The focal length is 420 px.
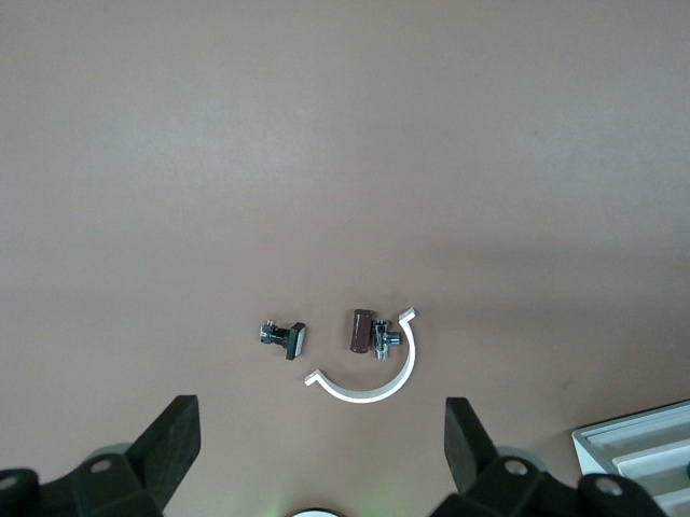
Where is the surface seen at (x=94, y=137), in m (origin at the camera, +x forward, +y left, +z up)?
(0.600, 0.368, 0.183)

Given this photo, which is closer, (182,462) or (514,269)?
(182,462)

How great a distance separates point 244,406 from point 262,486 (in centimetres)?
14.8

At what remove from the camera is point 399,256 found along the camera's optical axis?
0.618 m

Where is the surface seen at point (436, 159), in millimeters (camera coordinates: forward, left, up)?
(591, -124, 146)

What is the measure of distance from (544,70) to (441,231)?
0.257 meters

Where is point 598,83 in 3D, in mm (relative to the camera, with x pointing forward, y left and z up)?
(565, -342, 246)

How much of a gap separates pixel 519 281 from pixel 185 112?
1.778ft

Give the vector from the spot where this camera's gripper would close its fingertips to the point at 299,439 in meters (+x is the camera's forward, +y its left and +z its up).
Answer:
(0.513, 0.070, -0.226)

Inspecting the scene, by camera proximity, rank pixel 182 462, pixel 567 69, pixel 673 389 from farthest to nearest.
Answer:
pixel 673 389
pixel 567 69
pixel 182 462

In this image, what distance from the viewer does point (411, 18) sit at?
0.558 m

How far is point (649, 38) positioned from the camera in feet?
1.815

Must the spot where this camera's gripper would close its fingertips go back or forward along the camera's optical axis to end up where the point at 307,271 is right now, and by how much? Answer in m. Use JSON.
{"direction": "forward", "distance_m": 0.463}

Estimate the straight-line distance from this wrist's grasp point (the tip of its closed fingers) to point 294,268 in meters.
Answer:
0.471

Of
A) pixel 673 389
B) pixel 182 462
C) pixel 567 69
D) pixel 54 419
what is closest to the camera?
pixel 182 462

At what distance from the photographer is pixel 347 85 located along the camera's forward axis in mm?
576

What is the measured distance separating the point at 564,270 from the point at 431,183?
23.6 centimetres

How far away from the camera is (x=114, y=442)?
69.0 centimetres

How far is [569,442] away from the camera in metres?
0.663

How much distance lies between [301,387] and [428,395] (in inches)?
7.91

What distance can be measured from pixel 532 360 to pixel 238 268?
47.0cm

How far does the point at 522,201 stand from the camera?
0.598 meters

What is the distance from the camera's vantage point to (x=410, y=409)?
66.2cm

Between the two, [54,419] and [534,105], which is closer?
[534,105]

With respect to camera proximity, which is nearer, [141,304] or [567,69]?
[567,69]

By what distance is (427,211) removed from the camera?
605 millimetres

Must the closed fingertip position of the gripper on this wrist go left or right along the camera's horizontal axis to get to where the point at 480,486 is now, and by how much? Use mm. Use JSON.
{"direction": "right", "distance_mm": 42}
